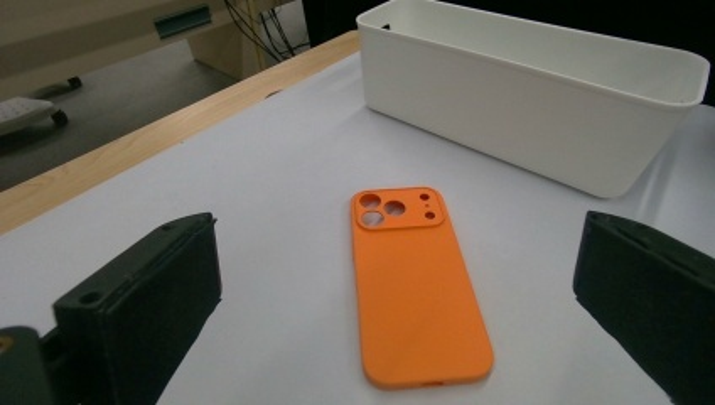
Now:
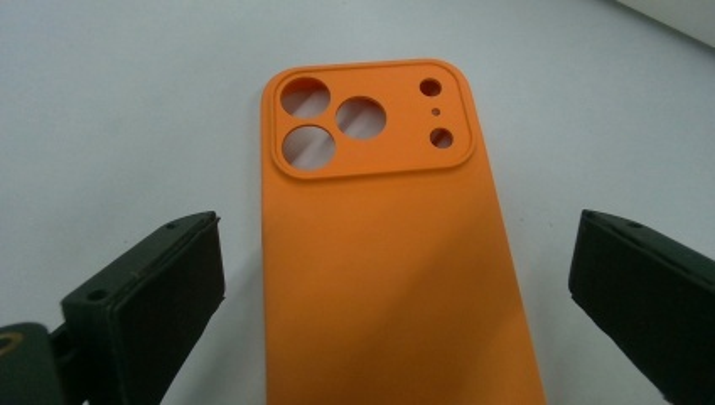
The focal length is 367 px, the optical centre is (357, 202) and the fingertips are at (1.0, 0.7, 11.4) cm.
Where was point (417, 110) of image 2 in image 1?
[418, 205]
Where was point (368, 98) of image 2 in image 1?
[397, 201]
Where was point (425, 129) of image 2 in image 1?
[423, 211]
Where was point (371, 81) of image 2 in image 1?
[398, 194]
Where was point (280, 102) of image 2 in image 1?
[359, 202]
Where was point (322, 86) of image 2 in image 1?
[377, 197]
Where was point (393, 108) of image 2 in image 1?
[408, 204]
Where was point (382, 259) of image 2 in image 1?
[406, 260]
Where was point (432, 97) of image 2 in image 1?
[425, 200]
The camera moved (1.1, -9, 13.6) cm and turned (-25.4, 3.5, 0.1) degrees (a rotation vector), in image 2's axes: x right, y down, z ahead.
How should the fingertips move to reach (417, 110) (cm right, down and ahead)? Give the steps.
Match in image 1: (418, 205)
Lens distortion: small
Without the rotation = (418, 205) rotated by (25.4, -3.5, -0.1) degrees = (400, 32)
Disparity in y = 32 - 110 = -78 px
Pixels from centre = 32 - 202 = -170 px
Depth = (focal length * move down - pixels from centre * move ahead) / disparity = (367 * (-9) - (-170) * 13.6) / (-78) = (-3303 - (-2312)) / (-78) = -991 / (-78) = 12.7 cm
Right of the camera = (x - centre x) * depth / focal length = (417 - 357) * 12.7 / 367 = 2.1 cm
Down from the camera = (y - centre y) * depth / focal length = (110 - 202) * 12.7 / 367 = -3.2 cm
From the fingertips = (right, down, depth) - fingertips = (2.1, -3.2, 12.7) - (1.0, 0.7, 11.4) = (1.1, -3.9, 1.3) cm
If I closed now, would that point be between the fingertips? no
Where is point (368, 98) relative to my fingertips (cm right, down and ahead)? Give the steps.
Match in image 1: (397, 201)
Lens distortion: small
Without the rotation = (397, 201) rotated by (25.4, -3.5, -0.1) degrees = (377, 27)
Disparity in y = 27 - 98 = -71 px
Pixels from centre = 27 - 202 = -175 px
Depth = (focal length * move down - pixels from centre * move ahead) / disparity = (367 * (-9) - (-175) * 13.6) / (-71) = (-3303 - (-2380)) / (-71) = -923 / (-71) = 13.0 cm
Right of the camera = (x - centre x) * depth / focal length = (368 - 357) * 13.0 / 367 = 0.4 cm
Down from the camera = (y - centre y) * depth / focal length = (98 - 202) * 13.0 / 367 = -3.7 cm
From the fingertips = (right, down, depth) - fingertips = (0.4, -3.7, 13.0) - (1.0, 0.7, 11.4) = (-0.6, -4.4, 1.6) cm
If I closed now, would that point be between the fingertips? no
